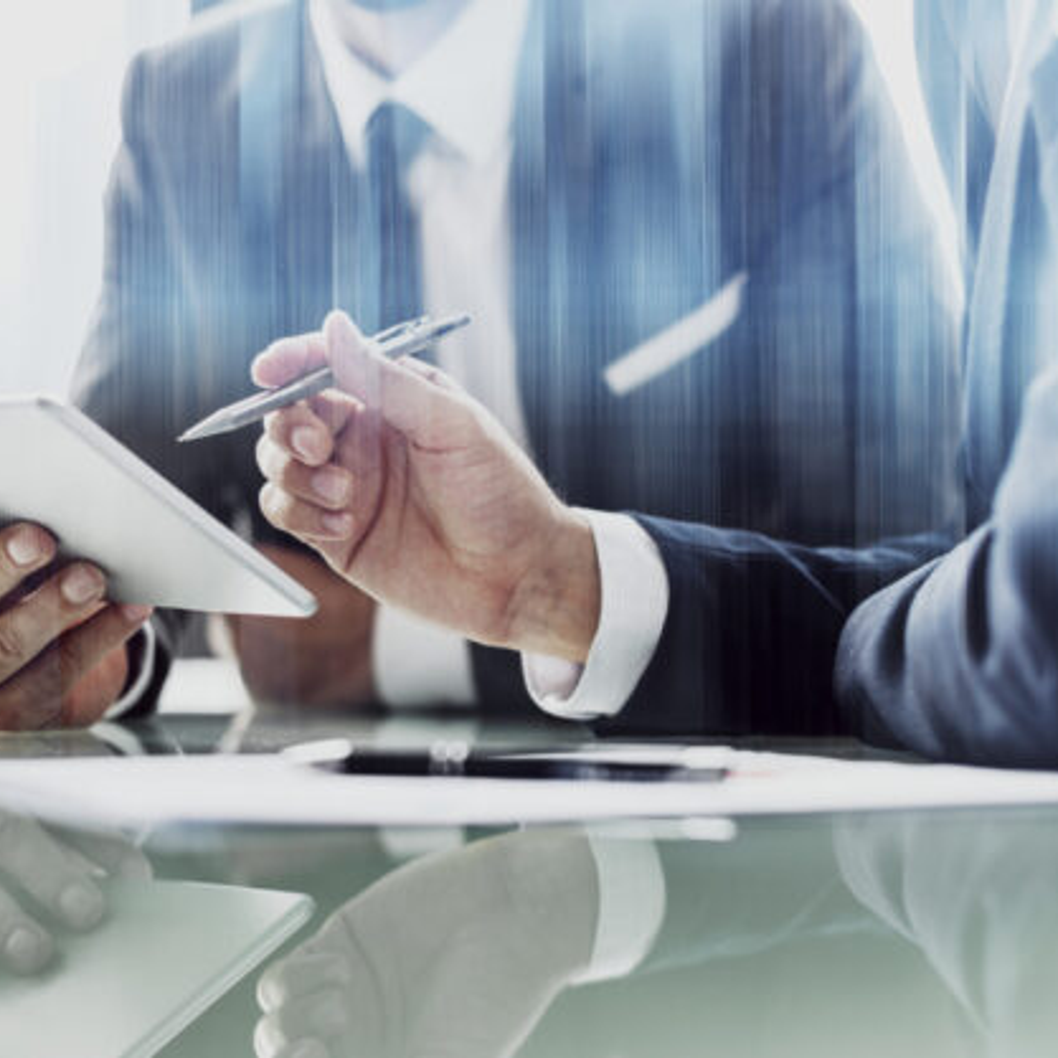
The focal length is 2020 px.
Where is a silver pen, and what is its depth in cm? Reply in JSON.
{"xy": [323, 376], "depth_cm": 85.6}
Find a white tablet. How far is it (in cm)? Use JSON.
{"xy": [69, 498], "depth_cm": 79.0}
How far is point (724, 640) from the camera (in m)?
0.88
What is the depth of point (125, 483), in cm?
76.1
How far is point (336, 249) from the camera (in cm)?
104.2
